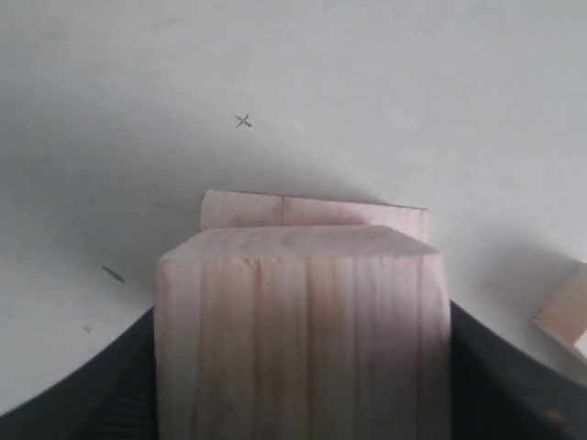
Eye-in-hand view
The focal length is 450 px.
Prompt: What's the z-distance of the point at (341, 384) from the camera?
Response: 7.6 centimetres, roughly.

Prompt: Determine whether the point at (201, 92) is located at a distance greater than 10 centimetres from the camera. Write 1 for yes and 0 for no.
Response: 1

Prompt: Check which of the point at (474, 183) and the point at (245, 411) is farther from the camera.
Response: I think the point at (474, 183).

